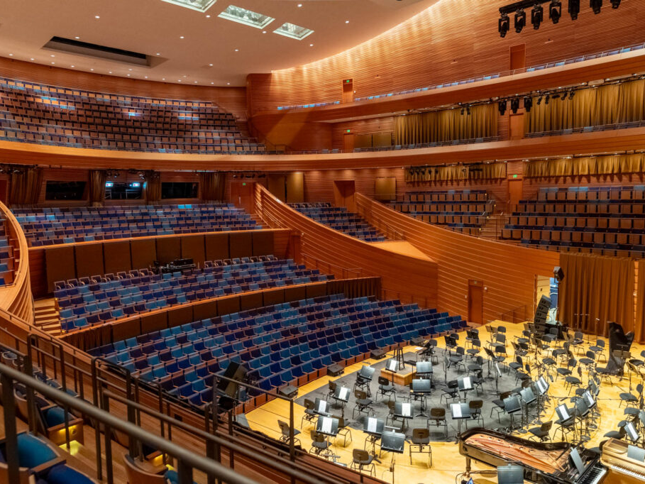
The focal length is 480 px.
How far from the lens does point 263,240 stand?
1733cm

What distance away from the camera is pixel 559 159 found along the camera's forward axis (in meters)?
15.1

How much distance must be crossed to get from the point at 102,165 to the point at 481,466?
15194 millimetres

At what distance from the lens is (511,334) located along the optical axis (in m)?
12.4

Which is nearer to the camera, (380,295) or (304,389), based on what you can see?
(304,389)

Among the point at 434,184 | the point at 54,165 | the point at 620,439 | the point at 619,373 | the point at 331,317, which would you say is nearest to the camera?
the point at 620,439

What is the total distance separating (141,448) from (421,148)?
15732 millimetres

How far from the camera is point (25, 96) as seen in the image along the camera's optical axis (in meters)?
17.4

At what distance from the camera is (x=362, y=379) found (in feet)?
28.4

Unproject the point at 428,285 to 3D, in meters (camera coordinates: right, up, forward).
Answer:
(3.41, -1.40, 15.27)

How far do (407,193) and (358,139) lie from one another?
335 cm

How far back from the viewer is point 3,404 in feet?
5.47

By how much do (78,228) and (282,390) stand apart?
932 cm

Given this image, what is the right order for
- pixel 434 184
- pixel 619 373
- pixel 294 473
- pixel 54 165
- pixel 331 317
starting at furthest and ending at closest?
pixel 434 184, pixel 54 165, pixel 331 317, pixel 619 373, pixel 294 473

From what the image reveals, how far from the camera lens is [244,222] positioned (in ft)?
59.1

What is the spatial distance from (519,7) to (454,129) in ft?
25.7

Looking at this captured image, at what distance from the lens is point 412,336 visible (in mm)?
12101

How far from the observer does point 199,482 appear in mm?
2900

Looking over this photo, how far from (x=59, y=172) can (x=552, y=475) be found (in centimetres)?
1757

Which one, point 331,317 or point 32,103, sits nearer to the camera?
point 331,317

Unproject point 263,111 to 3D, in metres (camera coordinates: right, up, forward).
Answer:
(-2.59, 5.74, 21.19)

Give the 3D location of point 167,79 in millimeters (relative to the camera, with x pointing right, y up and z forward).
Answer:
(-6703, 7033, 20854)

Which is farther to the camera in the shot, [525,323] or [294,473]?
[525,323]
